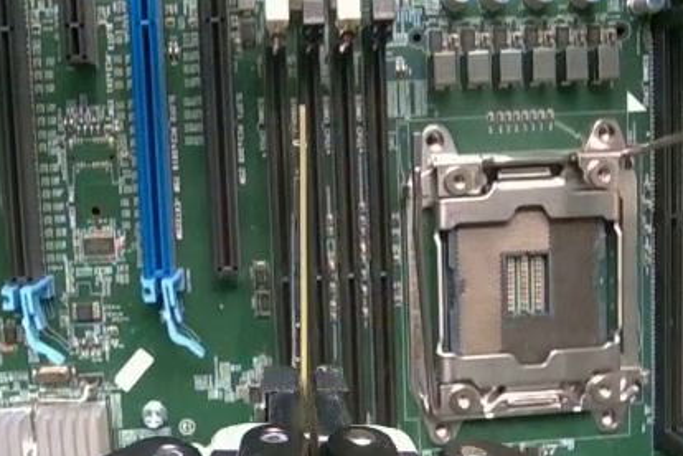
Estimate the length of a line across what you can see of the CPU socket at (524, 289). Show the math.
True span ≈ 8.2 cm
Edges: (519, 156), (529, 413)
Span in the image = √((529 − 519)² + (413 − 156)²) = 257 px
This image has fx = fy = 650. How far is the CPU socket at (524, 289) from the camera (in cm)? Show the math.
Depth = focal length × true span / span in the image = 650 × 8.2 / 257 = 20.7 cm
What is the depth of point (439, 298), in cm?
20.4
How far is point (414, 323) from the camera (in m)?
0.205
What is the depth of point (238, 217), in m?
0.201
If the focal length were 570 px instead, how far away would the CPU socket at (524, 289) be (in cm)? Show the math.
Depth = focal length × true span / span in the image = 570 × 8.2 / 257 = 18.2 cm
